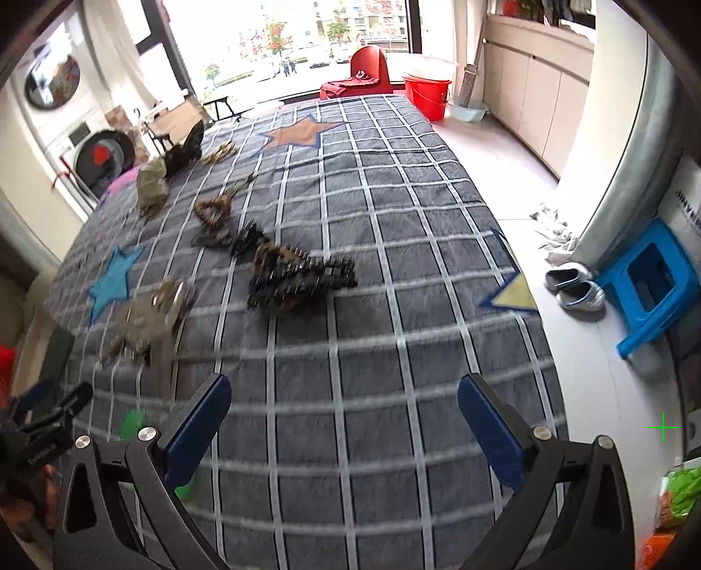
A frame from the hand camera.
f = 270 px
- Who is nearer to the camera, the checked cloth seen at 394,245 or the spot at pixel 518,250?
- The nearer one is the checked cloth seen at 394,245.
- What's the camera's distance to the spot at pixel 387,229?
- About 21.9 centimeters.
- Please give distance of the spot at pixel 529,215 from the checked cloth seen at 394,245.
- Just about 110.7 centimeters.
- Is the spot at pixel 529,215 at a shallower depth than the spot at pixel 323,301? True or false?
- false
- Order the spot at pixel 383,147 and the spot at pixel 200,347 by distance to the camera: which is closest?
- The closer one is the spot at pixel 200,347.
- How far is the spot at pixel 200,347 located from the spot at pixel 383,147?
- Approximately 29.8 centimeters.
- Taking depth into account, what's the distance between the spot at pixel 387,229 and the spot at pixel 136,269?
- 28.7 centimeters
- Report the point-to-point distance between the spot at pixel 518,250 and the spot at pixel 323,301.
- Somewhere around 97.5 centimeters.
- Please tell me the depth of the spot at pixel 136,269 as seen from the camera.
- The spot at pixel 136,269 sits about 25.2 centimeters away.
